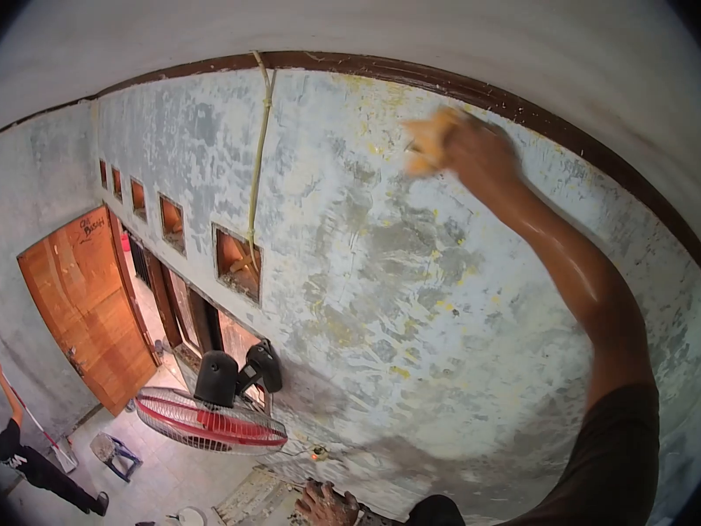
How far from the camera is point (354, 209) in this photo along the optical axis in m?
0.466

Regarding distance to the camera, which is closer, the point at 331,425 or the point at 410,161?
the point at 410,161

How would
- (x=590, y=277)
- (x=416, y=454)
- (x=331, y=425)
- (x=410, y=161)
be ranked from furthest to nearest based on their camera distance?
(x=331, y=425) > (x=416, y=454) > (x=410, y=161) > (x=590, y=277)

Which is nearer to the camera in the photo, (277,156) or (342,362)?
(277,156)

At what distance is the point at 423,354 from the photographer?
52.5 cm

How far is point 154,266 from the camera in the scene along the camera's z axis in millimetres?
1162

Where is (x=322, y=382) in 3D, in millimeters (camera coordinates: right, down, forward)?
(-82, 352, 738)

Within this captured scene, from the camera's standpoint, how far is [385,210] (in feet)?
1.439

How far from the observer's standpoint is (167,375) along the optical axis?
2.391 meters

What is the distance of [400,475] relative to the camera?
0.830 metres

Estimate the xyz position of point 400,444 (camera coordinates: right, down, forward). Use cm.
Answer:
(16.4, 59.4, 72.5)

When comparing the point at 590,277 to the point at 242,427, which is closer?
the point at 590,277

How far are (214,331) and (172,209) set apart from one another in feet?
1.974

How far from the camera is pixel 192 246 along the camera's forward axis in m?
0.789

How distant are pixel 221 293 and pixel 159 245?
0.452 metres

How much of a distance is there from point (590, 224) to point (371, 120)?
15.11 inches

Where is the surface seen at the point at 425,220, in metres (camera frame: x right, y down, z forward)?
(0.119, -0.068, 0.414)

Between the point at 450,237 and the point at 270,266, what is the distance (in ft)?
1.369

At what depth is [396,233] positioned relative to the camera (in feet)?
1.468

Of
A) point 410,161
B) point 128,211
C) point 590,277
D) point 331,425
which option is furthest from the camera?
point 128,211

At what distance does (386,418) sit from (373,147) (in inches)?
27.37

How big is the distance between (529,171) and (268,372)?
86.1 cm

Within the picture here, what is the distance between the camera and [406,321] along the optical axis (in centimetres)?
50.9
